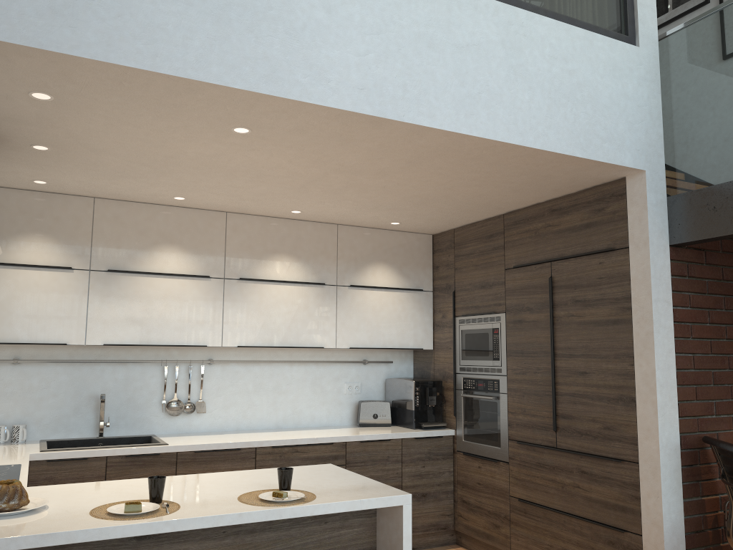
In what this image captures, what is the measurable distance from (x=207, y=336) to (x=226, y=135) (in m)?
1.80

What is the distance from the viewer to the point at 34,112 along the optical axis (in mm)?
2652

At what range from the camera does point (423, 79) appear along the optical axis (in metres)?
2.81

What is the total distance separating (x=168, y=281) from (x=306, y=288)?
0.98 meters

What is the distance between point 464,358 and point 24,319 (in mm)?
3497

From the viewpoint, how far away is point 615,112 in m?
3.36

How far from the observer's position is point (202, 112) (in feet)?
8.66

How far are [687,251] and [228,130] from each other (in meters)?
2.53

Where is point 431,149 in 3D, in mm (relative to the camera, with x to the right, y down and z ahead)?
(316, -612, 3092)

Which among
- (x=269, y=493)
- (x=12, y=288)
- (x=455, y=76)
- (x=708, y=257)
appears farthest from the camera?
(x=12, y=288)

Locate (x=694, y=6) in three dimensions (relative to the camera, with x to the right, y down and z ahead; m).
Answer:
(2.44, -1.99, 4.72)

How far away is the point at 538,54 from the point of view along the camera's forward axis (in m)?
3.14

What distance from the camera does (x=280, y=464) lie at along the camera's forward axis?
4.18m

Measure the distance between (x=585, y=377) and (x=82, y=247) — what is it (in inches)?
125

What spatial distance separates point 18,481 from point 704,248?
3529 millimetres

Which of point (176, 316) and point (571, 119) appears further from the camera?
point (176, 316)

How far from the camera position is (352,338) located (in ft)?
15.8

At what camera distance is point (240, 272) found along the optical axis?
14.7ft

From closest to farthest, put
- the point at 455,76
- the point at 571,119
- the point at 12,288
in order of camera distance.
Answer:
1. the point at 455,76
2. the point at 571,119
3. the point at 12,288

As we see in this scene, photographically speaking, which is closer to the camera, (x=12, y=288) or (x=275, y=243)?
(x=12, y=288)

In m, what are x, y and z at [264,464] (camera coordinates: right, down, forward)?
(-0.66, 1.23, 4.13)

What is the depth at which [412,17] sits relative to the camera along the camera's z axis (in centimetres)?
282

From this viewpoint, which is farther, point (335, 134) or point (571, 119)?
point (571, 119)
